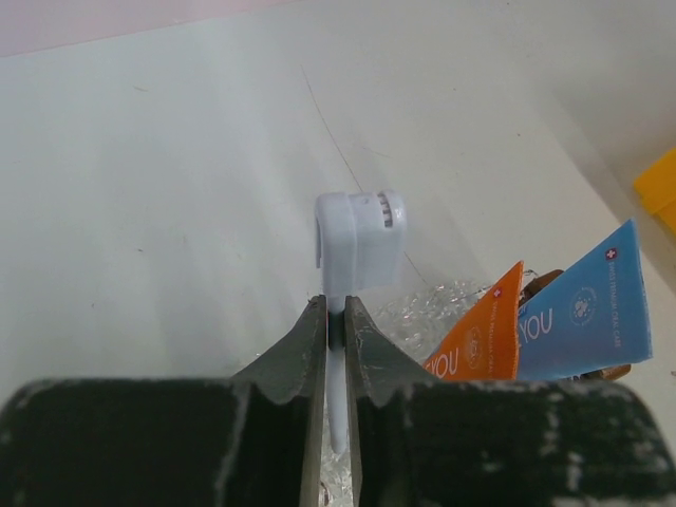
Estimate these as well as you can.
additional distance point x=346, y=18 beyond point x=184, y=144 = 3.3 inches.
depth reading for point x=134, y=21 = 15.3 inches.
straight-line distance point x=70, y=47 to point x=346, y=18 = 10.6 inches.
point x=29, y=66 z-depth = 14.7 inches.
camera-to-point x=70, y=47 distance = 15.2 inches.
